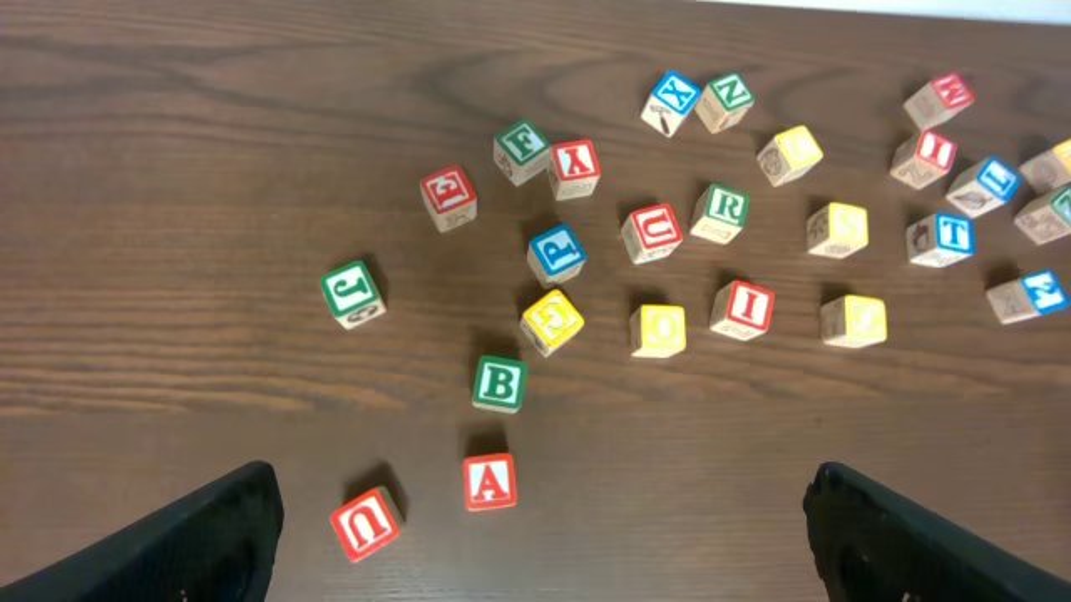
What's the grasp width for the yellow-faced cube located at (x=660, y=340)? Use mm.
35 mm

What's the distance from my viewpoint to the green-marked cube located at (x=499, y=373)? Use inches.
13.5 in

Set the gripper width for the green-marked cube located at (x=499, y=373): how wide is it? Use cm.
3.0 cm

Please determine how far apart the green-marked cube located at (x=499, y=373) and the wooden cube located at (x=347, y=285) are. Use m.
0.113 m

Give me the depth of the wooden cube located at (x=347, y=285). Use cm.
34.7 cm

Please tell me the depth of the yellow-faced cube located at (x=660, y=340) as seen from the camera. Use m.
0.360 m

